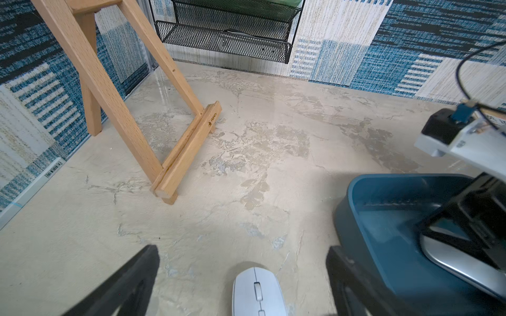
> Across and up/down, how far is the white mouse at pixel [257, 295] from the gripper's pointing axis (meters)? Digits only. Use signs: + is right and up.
[0.013, -0.118]
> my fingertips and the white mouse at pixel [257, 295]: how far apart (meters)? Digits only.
0.125
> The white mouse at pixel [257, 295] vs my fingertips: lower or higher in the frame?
lower
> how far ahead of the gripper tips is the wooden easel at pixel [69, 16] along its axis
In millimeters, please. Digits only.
128
